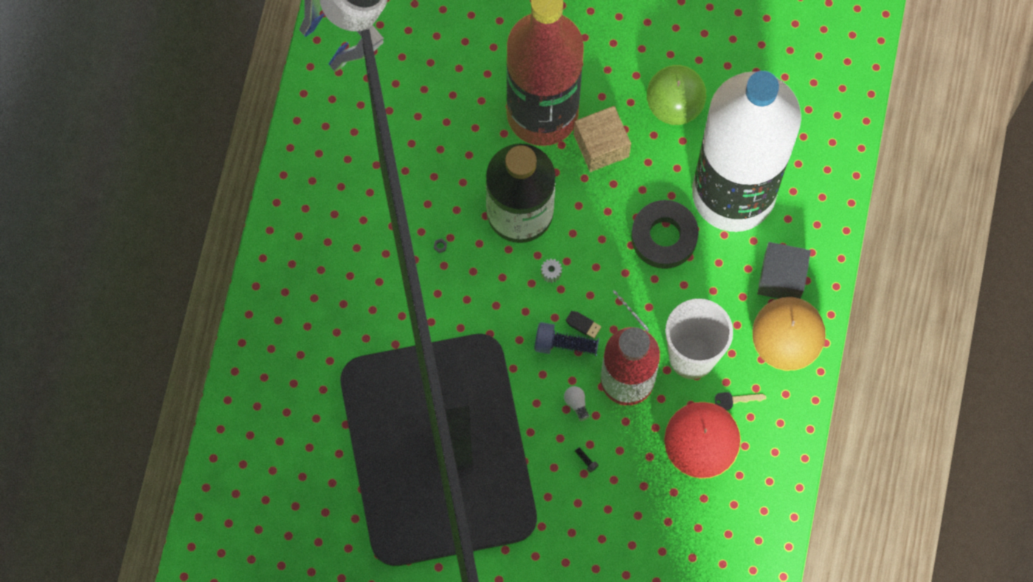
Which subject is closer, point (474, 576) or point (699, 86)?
point (474, 576)

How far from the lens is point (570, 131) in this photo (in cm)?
268.8

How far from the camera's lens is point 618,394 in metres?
2.573

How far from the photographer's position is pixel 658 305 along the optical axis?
2.641 m

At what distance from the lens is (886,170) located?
3436mm

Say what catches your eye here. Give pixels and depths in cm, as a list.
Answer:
- bulb (576,402): 259.4 cm
- bolt (561,340): 260.8 cm

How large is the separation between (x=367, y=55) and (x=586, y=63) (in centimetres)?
52.6

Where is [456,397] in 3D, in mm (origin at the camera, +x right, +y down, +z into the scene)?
(-55, 97, 2325)

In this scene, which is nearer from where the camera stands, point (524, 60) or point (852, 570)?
point (524, 60)

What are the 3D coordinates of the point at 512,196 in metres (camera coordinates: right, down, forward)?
(-0.004, -0.094, 2.541)

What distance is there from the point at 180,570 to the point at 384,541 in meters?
0.207

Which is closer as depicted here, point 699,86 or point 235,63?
point 699,86

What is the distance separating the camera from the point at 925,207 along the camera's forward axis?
3422 millimetres

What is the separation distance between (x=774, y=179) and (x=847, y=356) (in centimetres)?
87.5

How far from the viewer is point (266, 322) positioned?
2.634m

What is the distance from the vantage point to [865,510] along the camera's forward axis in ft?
10.852

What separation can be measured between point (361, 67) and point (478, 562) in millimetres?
544

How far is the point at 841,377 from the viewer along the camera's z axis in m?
3.356
